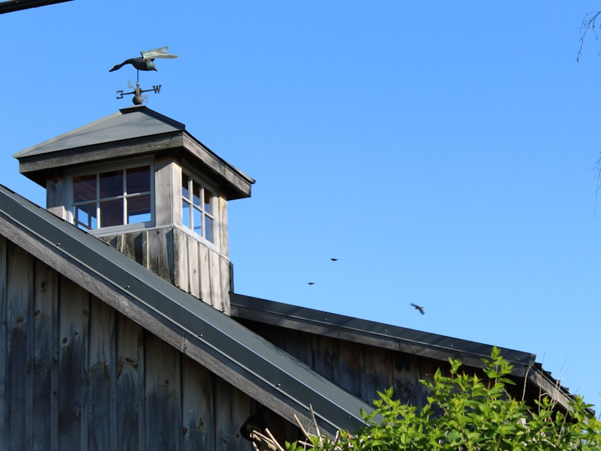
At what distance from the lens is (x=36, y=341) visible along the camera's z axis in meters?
16.4

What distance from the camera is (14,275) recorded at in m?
16.9

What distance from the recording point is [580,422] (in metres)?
8.32

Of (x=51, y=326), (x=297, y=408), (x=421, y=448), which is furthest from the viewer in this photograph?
(x=51, y=326)

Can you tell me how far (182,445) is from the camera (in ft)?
49.5

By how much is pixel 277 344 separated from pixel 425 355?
272 centimetres

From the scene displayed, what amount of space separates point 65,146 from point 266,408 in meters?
8.70

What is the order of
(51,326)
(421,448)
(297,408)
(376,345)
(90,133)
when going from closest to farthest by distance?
(421,448), (297,408), (51,326), (376,345), (90,133)

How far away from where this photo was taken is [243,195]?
25205mm

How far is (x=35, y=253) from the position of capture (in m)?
16.0

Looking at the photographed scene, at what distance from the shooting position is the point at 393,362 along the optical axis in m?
19.9

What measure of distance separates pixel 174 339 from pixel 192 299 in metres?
4.61

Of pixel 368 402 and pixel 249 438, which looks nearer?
pixel 249 438

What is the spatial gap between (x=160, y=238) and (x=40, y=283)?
15.6 feet

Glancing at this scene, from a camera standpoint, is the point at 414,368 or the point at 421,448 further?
the point at 414,368

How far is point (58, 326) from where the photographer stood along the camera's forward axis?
53.6 feet

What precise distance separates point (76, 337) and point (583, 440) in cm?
835

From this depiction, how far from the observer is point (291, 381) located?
13735mm

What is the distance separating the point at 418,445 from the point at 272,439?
1.43m

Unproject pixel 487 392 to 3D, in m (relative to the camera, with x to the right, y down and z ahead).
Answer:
(0.87, 0.78, 8.52)

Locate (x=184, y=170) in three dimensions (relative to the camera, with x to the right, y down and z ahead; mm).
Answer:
(-1445, -684, 22785)

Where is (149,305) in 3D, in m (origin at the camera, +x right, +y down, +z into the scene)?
(-1.23, 0.65, 14.88)

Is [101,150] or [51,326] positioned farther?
[101,150]
